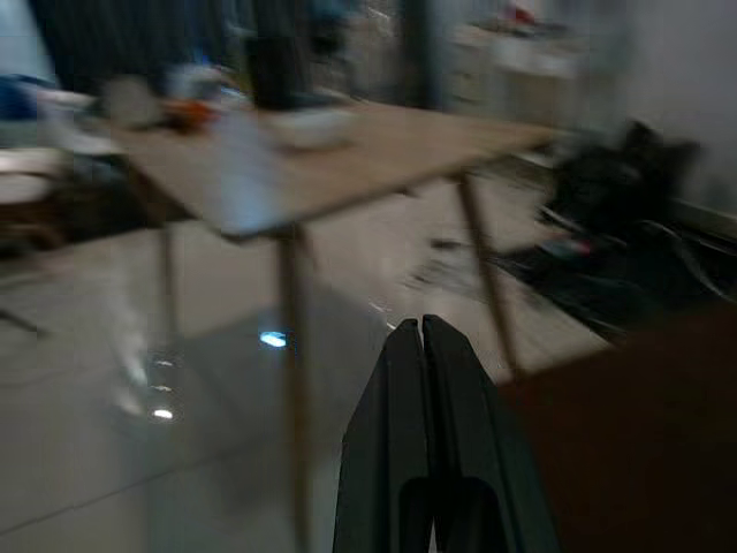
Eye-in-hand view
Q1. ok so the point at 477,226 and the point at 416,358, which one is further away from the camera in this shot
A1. the point at 477,226

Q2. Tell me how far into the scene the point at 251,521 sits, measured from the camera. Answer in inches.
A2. ~35.5 in

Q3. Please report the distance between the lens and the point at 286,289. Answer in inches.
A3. ~29.4 in

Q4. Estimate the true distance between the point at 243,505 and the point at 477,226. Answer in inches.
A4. ~28.2 in

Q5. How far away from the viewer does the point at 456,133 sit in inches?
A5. ~34.8 in

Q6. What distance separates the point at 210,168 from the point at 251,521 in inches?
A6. ~26.2 in

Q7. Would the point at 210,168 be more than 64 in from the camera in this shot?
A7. no

